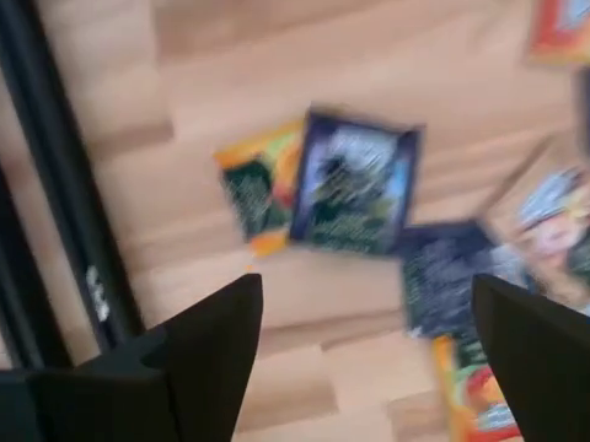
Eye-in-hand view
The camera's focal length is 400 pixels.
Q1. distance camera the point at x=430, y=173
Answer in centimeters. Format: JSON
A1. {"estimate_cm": 21.9}

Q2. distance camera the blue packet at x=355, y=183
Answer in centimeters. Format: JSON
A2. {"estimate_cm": 22.1}

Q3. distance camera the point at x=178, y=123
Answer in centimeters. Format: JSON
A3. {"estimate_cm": 23.6}

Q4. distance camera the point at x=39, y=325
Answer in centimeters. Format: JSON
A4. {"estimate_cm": 24.6}

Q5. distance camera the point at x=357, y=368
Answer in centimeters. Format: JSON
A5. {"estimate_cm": 23.9}

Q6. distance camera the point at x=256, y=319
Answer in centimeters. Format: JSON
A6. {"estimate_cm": 10.1}

